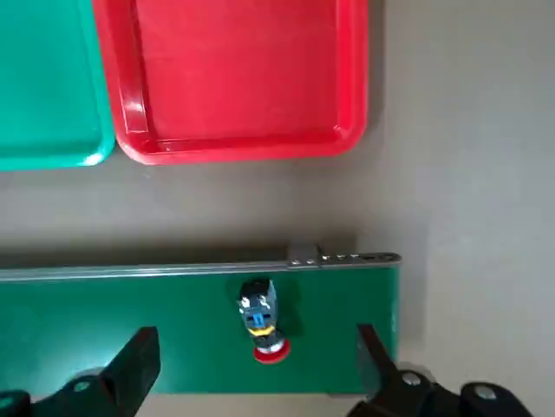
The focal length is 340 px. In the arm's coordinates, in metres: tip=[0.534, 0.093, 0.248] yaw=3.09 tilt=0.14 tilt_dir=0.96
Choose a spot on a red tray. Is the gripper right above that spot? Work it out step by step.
Red tray: at (217, 80)
Spot straight below the gripper: (287, 208)
Gap right in the image ≈ -0.075 m
Gap up in the image ≈ 0.141 m
Image right, in the arm's axes = (cos(yaw), sin(yaw)) = (cos(3.09), sin(3.09)) = (-0.999, 0.052)
Image up, in the arm's axes = (-sin(yaw), cos(yaw)) = (-0.052, -0.999)
Move = gap right × image right + gap up × image up = -0.075 × (-0.999, 0.052) + 0.141 × (-0.052, -0.999) = (0.068, -0.145) m
Goal = tip + move = (0.534, 0.093) + (0.068, -0.145) = (0.602, -0.052) m
Distance to move = √(0.068² + (-0.145)²) = 0.160 m
Lined up (within 0.02 m)? 0.160 ≥ 0.02, so no
